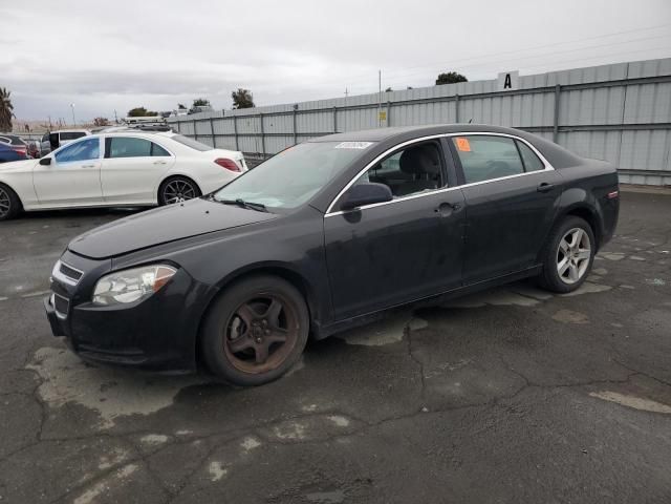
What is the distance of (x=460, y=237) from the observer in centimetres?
389

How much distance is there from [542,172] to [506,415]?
2.39m

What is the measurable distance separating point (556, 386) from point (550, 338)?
75 centimetres

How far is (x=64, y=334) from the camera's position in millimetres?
3094

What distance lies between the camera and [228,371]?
3084 mm

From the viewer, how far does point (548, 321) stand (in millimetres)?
4152

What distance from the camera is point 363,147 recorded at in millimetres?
3779

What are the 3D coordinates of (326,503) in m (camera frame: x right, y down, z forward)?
(-0.04, 1.08, 2.25)

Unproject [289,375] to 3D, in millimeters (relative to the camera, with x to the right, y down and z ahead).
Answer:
(-295, 798, 3389)

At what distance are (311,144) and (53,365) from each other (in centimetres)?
256

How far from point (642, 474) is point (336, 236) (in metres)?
2.02

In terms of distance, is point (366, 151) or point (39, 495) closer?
point (39, 495)

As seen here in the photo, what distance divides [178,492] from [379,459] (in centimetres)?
93

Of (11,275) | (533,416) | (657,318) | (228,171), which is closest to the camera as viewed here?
(533,416)

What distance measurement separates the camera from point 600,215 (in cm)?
482

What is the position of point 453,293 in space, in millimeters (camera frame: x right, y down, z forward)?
(900, 316, 3994)

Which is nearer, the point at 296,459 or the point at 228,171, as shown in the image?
the point at 296,459

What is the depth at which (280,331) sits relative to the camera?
329 centimetres

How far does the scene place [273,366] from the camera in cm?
328

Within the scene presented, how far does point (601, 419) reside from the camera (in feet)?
9.23

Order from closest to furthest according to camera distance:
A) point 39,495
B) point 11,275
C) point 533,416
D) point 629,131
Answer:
point 39,495 < point 533,416 < point 11,275 < point 629,131

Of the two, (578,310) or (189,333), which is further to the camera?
(578,310)

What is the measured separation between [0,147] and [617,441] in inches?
709
